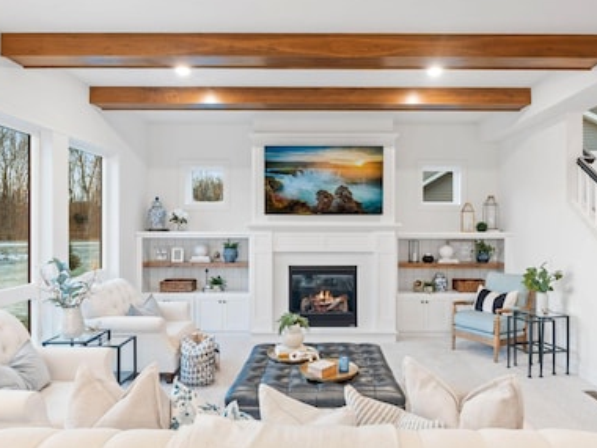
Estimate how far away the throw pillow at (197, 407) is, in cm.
216.0
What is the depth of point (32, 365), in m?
3.33
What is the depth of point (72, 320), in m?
4.30
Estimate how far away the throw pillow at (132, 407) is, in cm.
202.2
